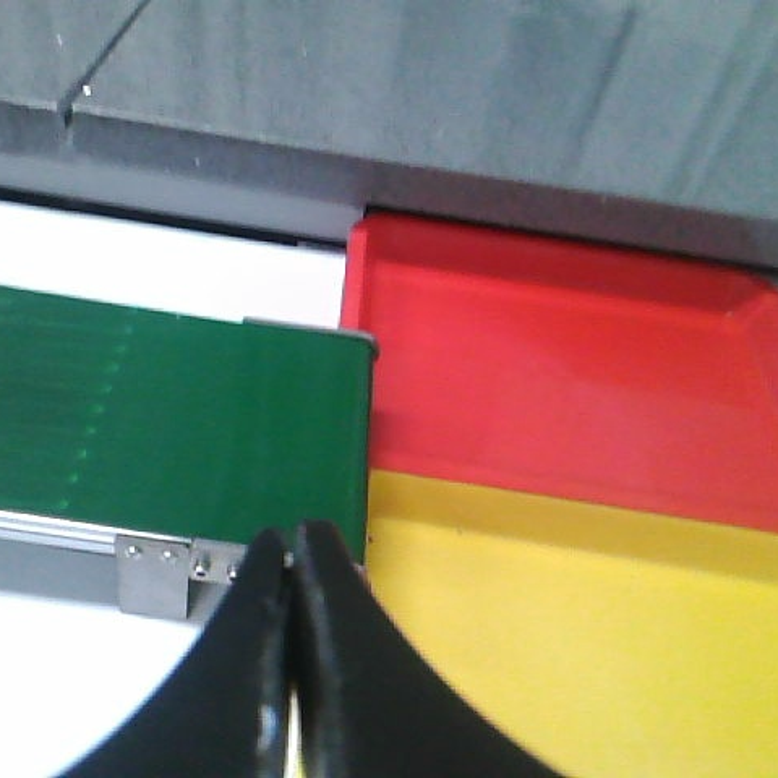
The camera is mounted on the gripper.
In gripper coordinates, the vertical delta from the gripper's pointing axis to the yellow plastic tray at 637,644 is 20.4 centimeters down.
Taken left-right from the claw, the yellow plastic tray is located 17.4 centimeters right.
Only counting the approach direction, the yellow plastic tray is forward of the fingertip plane by 23.9 centimeters.
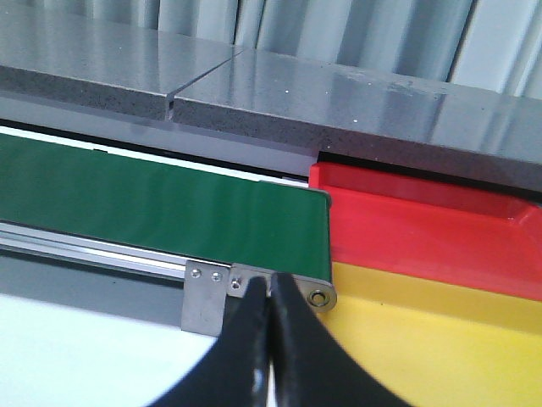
In gripper coordinates, the vertical delta from the gripper's pointing axis to the yellow plastic tray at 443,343 is 17.8 centimeters down.
Taken left-right from the claw, the long matte green belt is located 15.1 centimeters left.
Only counting the approach direction, the yellow plastic tray is forward of the fingertip plane by 19.9 centimeters.
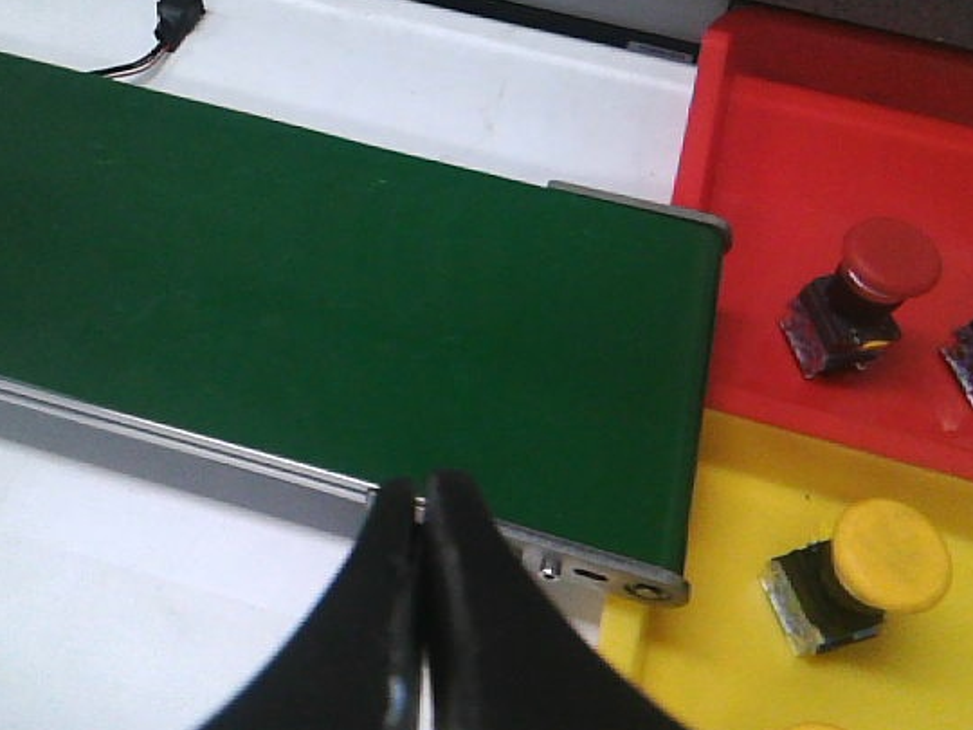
In gripper coordinates, the vertical delta from the gripper's pointing axis to the yellow button at 891,557 is 10.8 centimeters down.
Taken left-right from the claw, the red-capped button at 891,262 is located 18.0 centimeters right.
Only counting the approach direction, the yellow tray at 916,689 is forward of the fingertip plane by 17.0 centimeters.
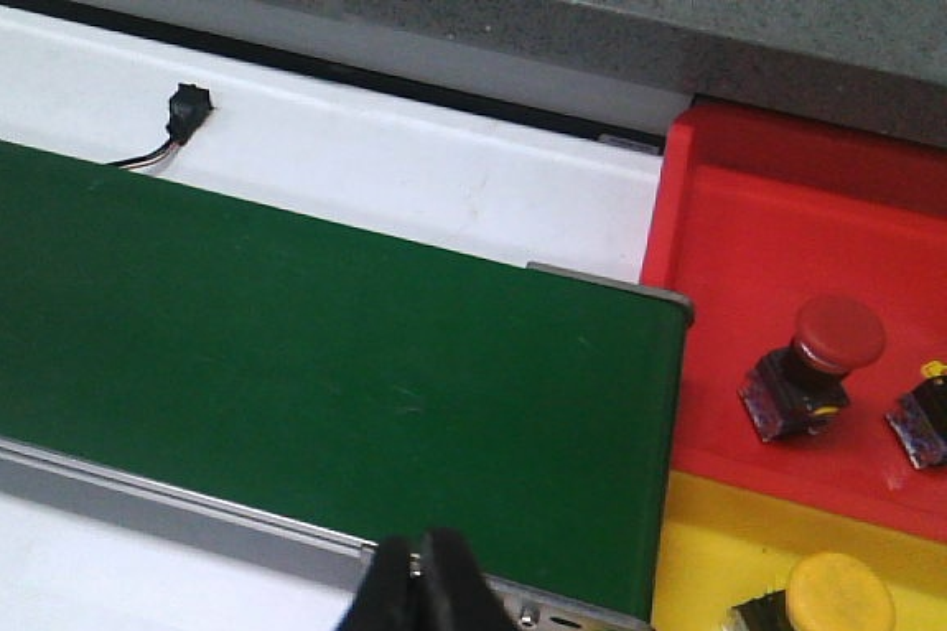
In gripper coordinates, the vertical delta from the gripper's pointing axis to the yellow-capped button at 839,602 is 10.6 centimeters down.
Taken left-right from the claw, the yellow-capped button at 839,602 is located 14.7 centimeters right.
Only counting the approach direction, the yellow-capped button at 839,602 is forward of the fingertip plane by 14.8 centimeters.
